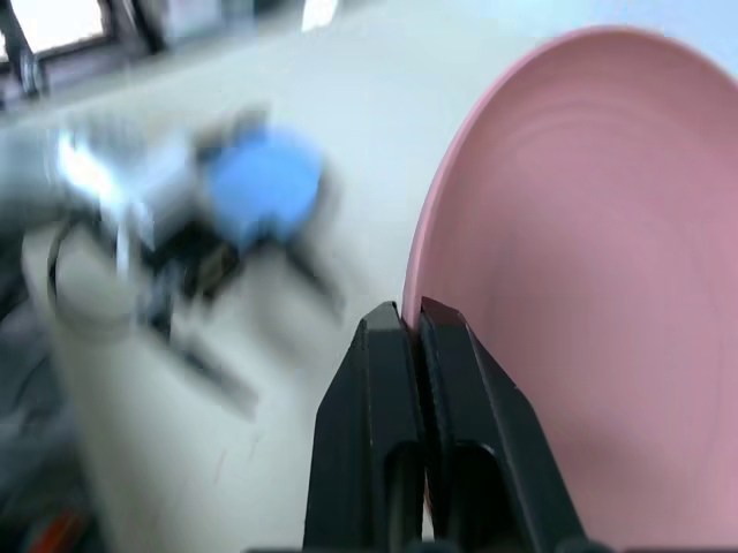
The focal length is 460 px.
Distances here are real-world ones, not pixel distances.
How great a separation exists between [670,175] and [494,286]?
90 millimetres

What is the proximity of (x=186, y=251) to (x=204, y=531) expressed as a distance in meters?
0.18

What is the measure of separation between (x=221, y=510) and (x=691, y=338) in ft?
0.91

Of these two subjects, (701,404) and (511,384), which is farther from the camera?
(701,404)

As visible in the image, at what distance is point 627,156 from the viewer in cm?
15.3

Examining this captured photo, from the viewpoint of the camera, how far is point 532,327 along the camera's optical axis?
0.424 feet

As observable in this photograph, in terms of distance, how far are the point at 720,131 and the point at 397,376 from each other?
0.17 metres

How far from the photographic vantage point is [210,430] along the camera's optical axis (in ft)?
1.04

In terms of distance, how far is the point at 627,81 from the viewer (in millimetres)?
143

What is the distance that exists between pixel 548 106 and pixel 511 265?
49 millimetres

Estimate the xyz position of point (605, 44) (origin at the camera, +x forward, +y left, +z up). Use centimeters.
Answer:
(12.7, -6.8, 6.6)

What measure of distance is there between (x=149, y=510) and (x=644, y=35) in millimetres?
352

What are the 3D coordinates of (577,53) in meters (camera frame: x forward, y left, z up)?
(0.123, -0.058, 0.061)

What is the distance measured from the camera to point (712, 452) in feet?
0.48

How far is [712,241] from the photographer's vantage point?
0.540ft

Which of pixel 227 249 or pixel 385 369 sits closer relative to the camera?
pixel 385 369

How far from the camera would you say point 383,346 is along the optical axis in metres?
0.07

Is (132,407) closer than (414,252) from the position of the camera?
No

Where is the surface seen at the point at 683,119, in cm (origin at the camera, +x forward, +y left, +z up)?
(15.7, -11.1, 5.5)

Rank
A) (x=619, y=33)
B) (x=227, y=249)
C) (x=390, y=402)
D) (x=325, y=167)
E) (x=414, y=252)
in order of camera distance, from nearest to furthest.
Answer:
1. (x=390, y=402)
2. (x=414, y=252)
3. (x=619, y=33)
4. (x=227, y=249)
5. (x=325, y=167)

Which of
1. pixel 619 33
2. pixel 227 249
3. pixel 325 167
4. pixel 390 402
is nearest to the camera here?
pixel 390 402

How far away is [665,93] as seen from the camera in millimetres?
150

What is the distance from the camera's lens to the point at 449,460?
0.06m
